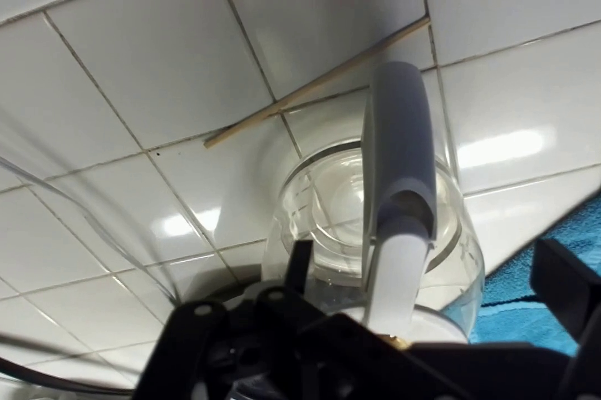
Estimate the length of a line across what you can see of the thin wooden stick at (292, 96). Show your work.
Real size ≈ 18.1 cm
Edge pixels: (205, 147), (429, 19)
Size in pixels = √((429 - 205)² + (147 - 19)²) = 258 px
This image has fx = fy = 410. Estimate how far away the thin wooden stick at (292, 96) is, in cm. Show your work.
Distance from the camera = focal length · real size / size in pixels = 410 · 18.1 / 258 = 28.8 cm
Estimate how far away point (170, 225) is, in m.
0.36
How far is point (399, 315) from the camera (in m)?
0.19
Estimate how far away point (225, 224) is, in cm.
35.9
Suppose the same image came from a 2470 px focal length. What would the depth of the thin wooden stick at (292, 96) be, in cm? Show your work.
Distance from the camera = focal length · real size / size in pixels = 2470 · 18.1 / 258 = 173.3 cm
